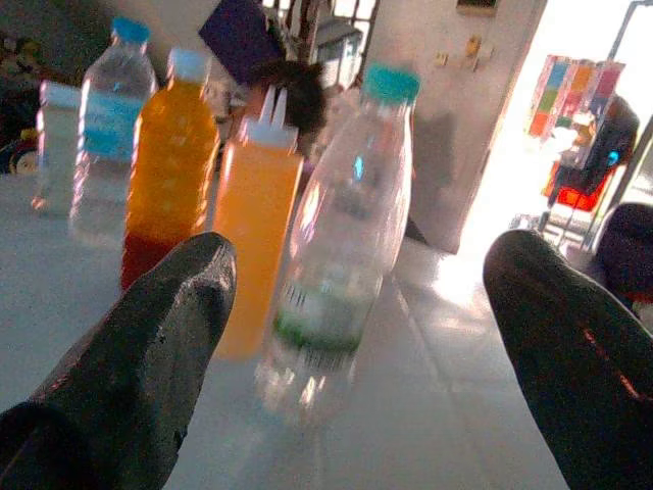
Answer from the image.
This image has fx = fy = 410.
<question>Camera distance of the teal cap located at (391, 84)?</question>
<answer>21.2cm</answer>
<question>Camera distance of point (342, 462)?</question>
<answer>23.6cm</answer>
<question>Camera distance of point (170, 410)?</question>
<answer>6.5cm</answer>
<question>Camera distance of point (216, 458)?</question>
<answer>21.6cm</answer>
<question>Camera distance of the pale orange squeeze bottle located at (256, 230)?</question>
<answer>25.9cm</answer>
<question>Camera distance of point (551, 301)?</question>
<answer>7.4cm</answer>
